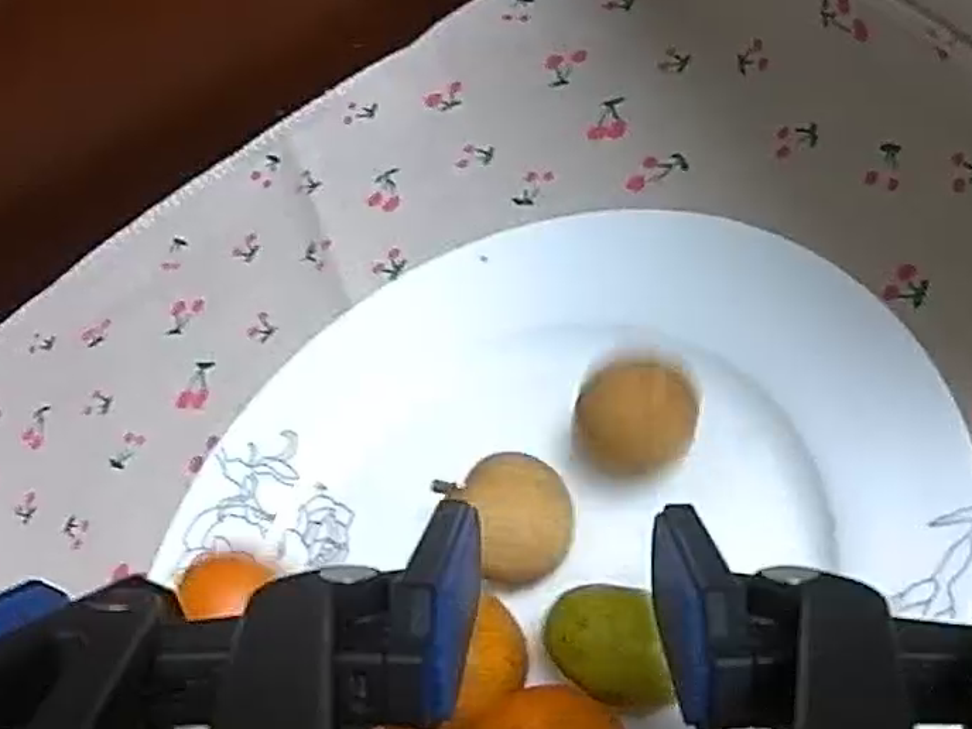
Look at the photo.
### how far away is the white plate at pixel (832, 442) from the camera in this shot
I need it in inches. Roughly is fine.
About 8in

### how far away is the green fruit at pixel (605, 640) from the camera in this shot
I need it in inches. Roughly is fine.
About 7in

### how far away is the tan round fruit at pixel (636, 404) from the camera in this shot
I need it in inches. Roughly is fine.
About 9in

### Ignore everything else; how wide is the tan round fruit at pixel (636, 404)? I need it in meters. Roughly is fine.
About 0.03m

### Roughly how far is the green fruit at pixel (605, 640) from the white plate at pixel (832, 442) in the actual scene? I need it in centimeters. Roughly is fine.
About 6cm

